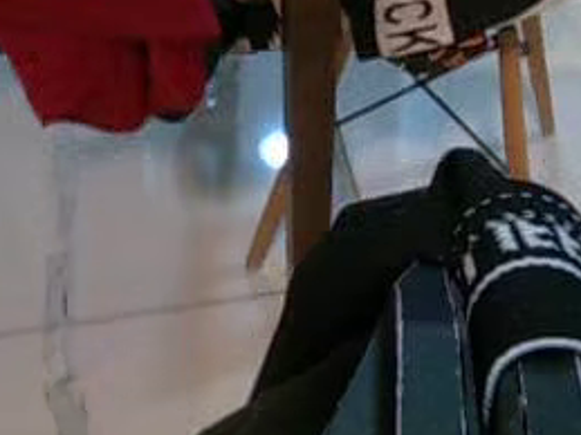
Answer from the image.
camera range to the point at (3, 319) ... 43.5 in
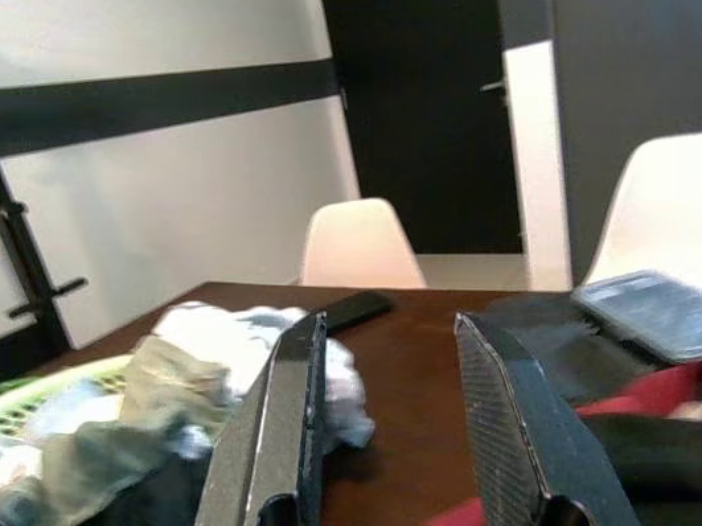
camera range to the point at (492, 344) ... 3.7 in
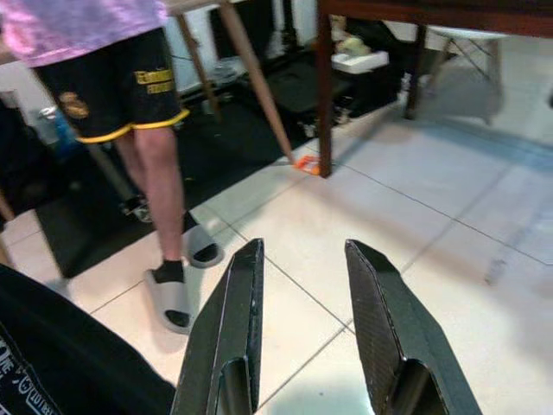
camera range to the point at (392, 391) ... 2.9 in
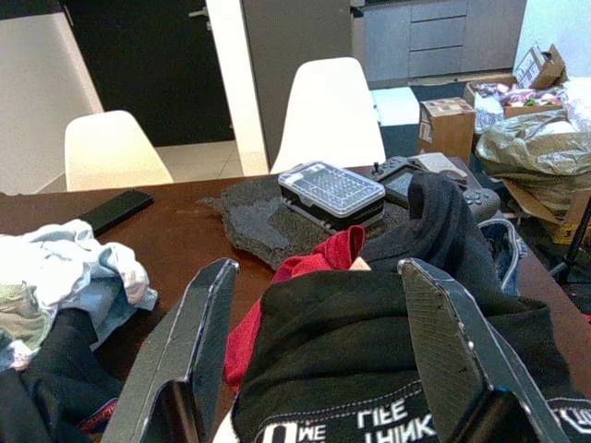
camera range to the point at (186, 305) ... 3.2 in
